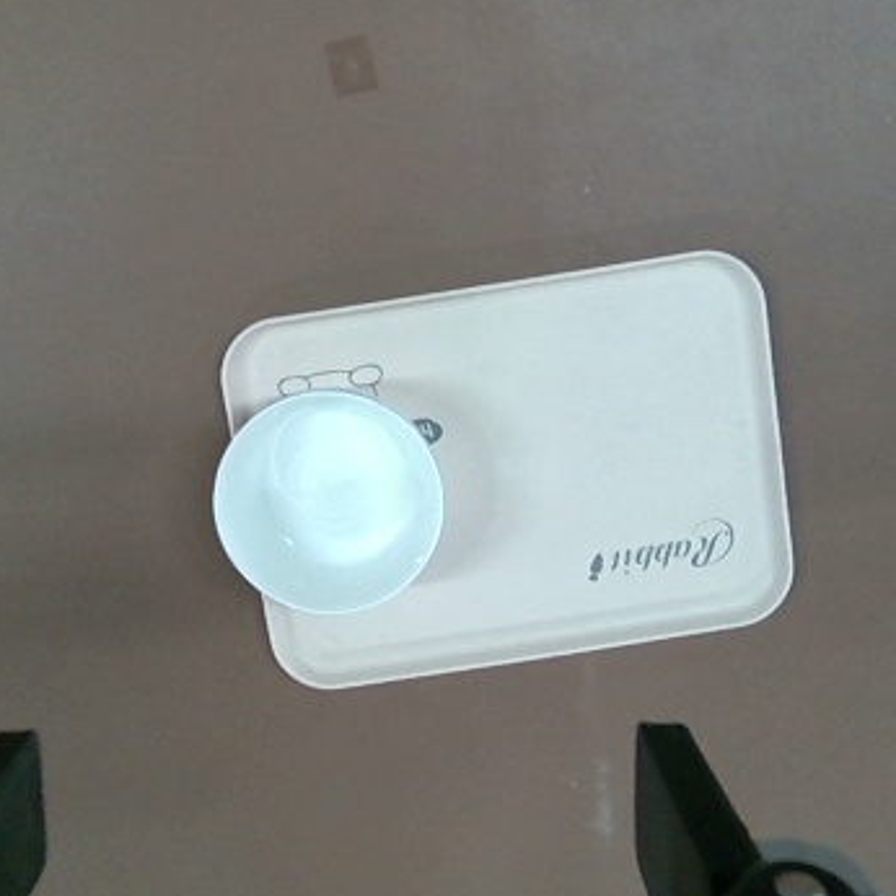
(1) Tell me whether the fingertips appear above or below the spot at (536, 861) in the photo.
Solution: Above.
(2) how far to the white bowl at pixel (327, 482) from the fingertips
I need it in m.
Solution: About 0.397 meters.
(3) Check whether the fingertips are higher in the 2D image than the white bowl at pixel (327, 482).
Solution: No.
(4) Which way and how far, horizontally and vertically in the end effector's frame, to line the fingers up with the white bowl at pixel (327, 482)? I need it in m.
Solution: 0.035 meters to the left; 0.038 meters down.
